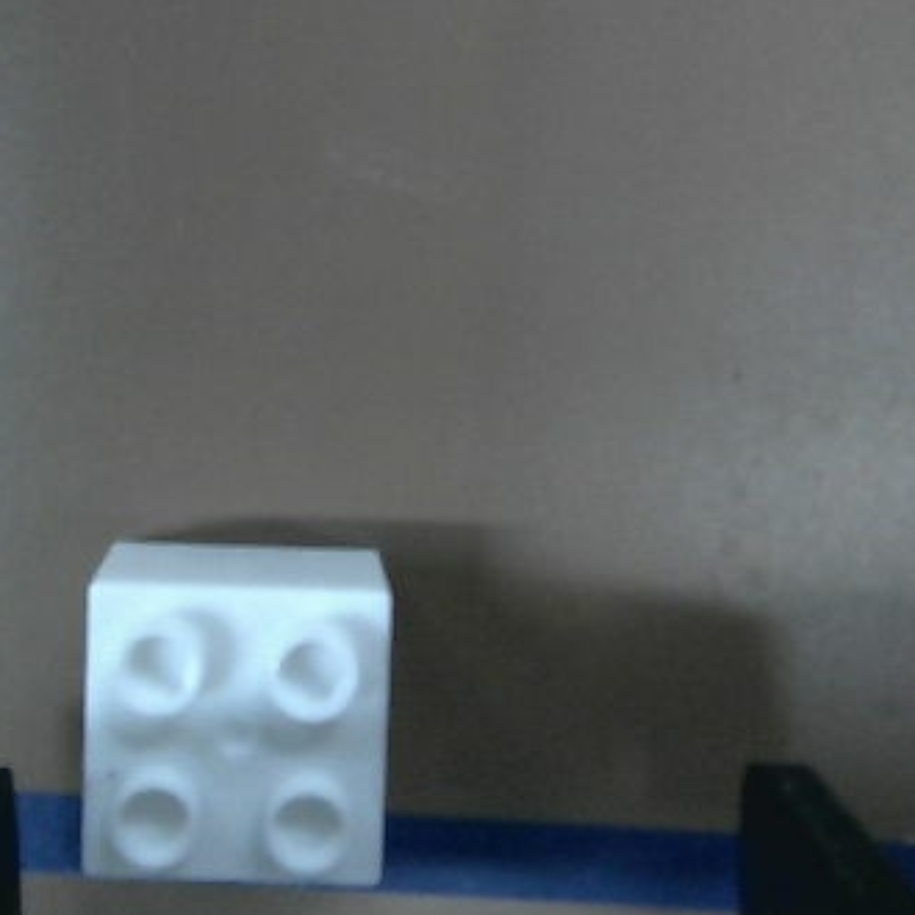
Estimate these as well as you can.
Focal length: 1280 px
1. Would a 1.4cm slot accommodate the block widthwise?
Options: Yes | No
No
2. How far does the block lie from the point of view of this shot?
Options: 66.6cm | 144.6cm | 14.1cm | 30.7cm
14.1cm
